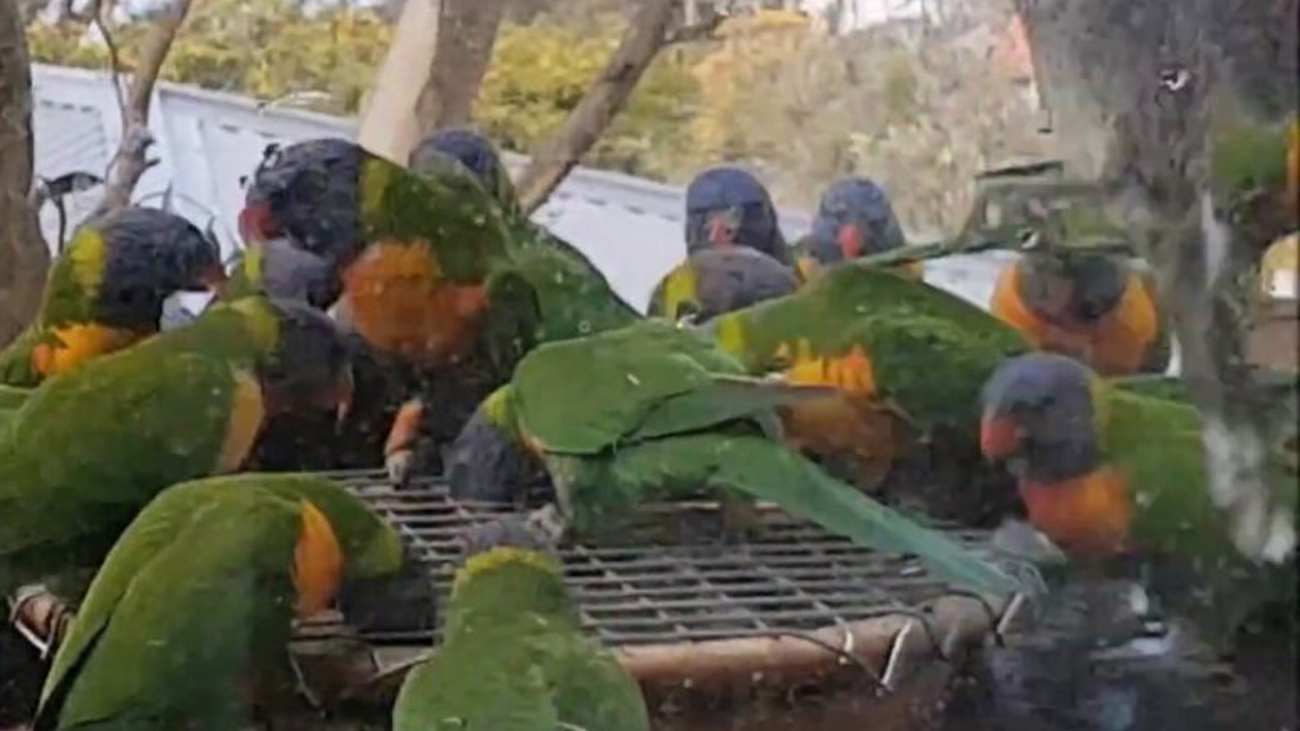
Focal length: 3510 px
Operator: Can you tell me which is farther away, pixel (x=494, y=237) or pixel (x=609, y=656)? Format: JSON
Robot: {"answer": "pixel (x=494, y=237)"}
Operator: depth of the metal grid tray at (x=686, y=570)
(in metres) Format: JSON
Robot: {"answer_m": 1.46}
Operator: Camera-to-pixel (x=208, y=636) range in metres? Format: JSON
Robot: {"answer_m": 1.44}
Operator: How distant is pixel (x=494, y=237) from the metal grid tray at (x=686, y=570) in metres? Format: JSON
Robot: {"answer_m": 0.25}
